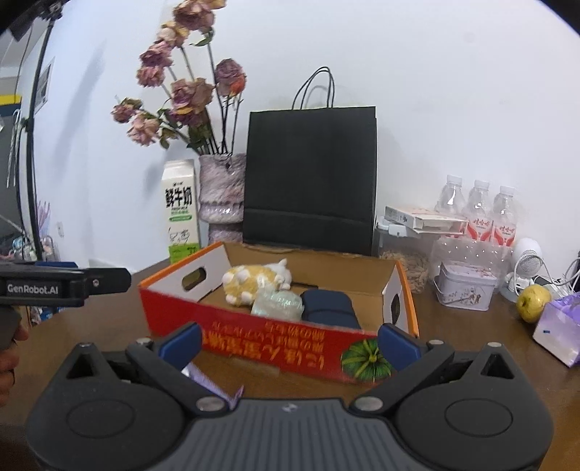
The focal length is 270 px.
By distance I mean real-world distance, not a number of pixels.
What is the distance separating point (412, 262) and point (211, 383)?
381 millimetres

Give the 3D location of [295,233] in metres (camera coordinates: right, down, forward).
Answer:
(0.008, -0.054, 0.512)

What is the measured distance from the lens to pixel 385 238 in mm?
453

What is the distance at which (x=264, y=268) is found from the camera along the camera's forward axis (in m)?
0.37

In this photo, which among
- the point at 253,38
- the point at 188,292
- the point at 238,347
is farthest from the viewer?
the point at 253,38

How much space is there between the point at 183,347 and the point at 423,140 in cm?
56.3

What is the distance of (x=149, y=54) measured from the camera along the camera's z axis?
0.33m

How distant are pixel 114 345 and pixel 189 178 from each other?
1.216 feet

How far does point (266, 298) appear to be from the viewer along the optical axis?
0.33 metres

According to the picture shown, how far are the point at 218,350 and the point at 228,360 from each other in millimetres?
16

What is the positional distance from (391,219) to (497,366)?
1.453 ft

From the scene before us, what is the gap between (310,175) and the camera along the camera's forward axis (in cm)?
47.0

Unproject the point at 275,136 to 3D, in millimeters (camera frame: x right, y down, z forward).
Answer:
(-29, -237, 473)

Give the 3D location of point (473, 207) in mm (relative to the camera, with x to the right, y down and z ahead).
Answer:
(377, -112, 457)

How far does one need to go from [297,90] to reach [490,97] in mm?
438

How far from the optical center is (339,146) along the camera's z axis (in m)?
0.43

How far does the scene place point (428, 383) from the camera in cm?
6.7

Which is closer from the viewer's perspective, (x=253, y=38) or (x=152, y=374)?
(x=152, y=374)

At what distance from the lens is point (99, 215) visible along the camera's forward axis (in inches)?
36.45

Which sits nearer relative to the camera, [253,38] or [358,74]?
[358,74]

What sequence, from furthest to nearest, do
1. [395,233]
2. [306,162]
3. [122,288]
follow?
[306,162] → [395,233] → [122,288]

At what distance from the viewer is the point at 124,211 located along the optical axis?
850mm

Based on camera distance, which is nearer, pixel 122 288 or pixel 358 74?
pixel 122 288
